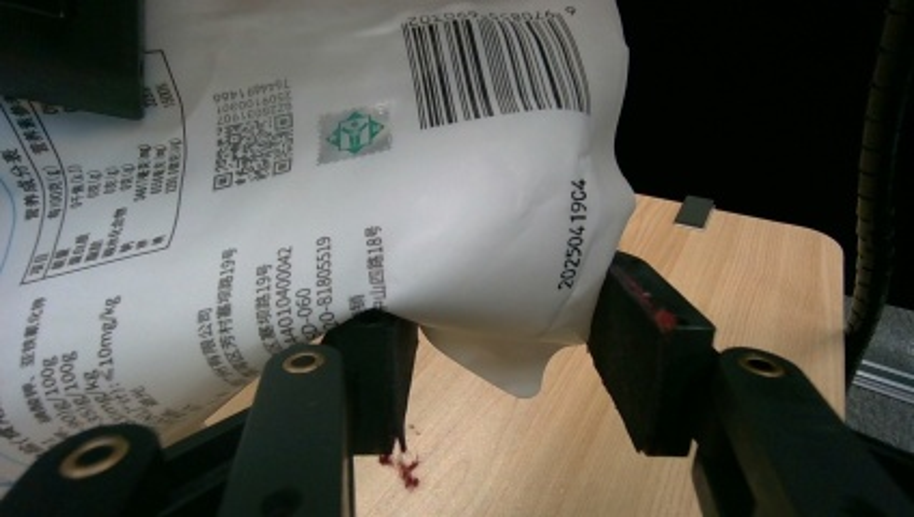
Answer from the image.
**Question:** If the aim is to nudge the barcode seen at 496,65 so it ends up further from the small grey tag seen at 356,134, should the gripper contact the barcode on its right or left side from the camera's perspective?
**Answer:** left

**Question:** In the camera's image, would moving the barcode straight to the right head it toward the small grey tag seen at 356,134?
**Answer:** no

